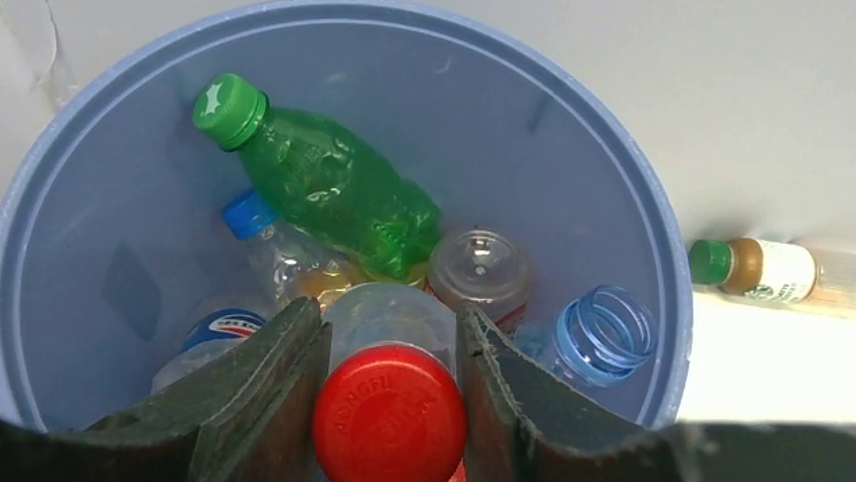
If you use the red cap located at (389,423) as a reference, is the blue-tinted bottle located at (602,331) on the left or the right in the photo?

right

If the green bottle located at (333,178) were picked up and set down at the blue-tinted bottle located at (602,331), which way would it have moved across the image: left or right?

right

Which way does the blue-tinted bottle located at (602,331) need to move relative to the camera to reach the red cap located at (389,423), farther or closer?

closer

